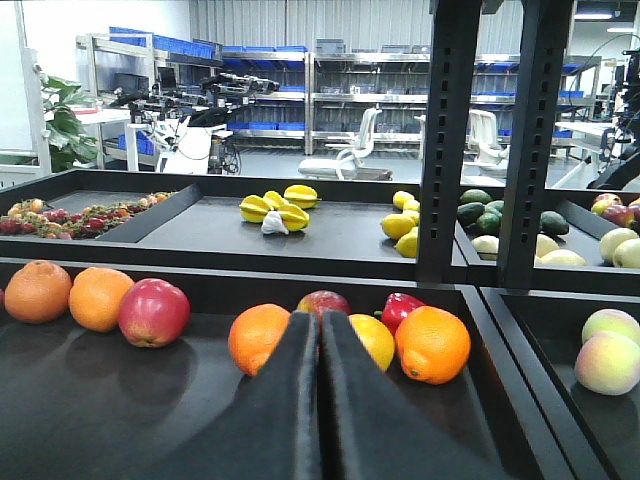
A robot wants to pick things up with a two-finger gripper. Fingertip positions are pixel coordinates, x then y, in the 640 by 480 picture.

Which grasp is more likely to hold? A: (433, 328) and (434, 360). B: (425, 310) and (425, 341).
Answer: B

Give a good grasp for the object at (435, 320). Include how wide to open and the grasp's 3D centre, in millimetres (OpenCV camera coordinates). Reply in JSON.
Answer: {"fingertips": [[398, 320], [469, 328]], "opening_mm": 88, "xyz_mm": [148, 129, 635]}

